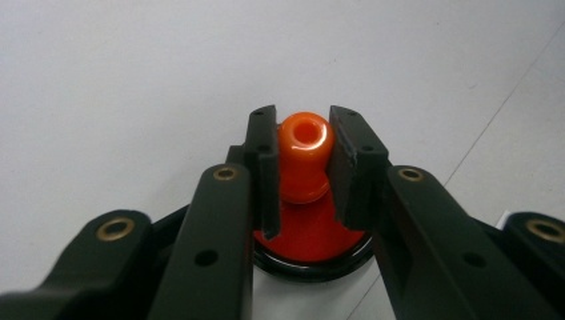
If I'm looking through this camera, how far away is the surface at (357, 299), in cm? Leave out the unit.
10.5

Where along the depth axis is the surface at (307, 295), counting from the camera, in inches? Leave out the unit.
4.1

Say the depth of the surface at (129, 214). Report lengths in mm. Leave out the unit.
61

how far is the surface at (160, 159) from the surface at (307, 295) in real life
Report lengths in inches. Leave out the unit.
3.4

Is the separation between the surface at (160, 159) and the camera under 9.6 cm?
no

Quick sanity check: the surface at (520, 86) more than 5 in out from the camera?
yes

